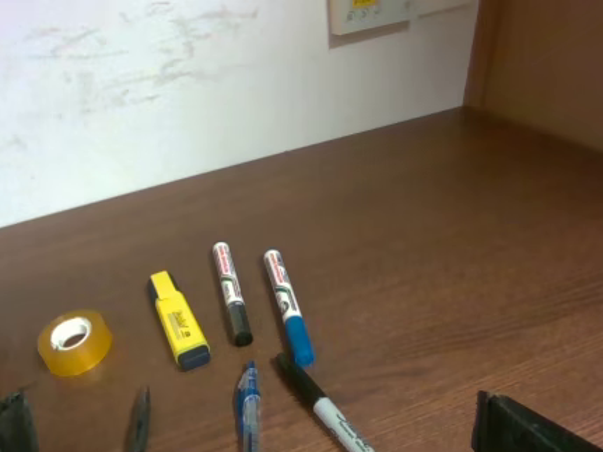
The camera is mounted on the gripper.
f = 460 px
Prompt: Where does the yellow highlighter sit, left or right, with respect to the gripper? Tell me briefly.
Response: Hmm, left.

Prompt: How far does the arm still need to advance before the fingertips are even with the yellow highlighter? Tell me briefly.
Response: About 20.7 cm.

